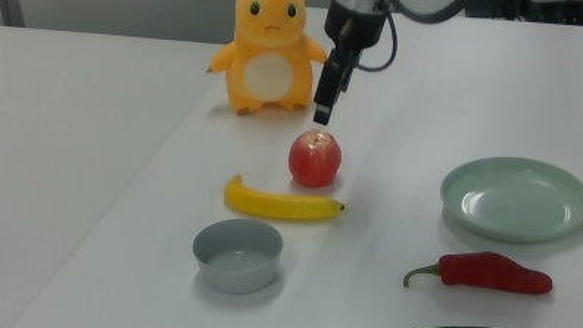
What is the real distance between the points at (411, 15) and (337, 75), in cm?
16.8
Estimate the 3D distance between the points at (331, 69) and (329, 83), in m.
0.018
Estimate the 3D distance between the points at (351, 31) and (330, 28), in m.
0.031
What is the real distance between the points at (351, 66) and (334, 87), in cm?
4.8
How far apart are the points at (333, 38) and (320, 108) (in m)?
0.095
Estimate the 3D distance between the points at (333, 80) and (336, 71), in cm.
1.4
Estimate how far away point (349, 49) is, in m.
1.150
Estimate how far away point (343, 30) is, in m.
1.136
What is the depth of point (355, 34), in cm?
113.4
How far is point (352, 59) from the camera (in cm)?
117.8
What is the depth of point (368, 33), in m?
1.135
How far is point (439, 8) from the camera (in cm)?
96.7
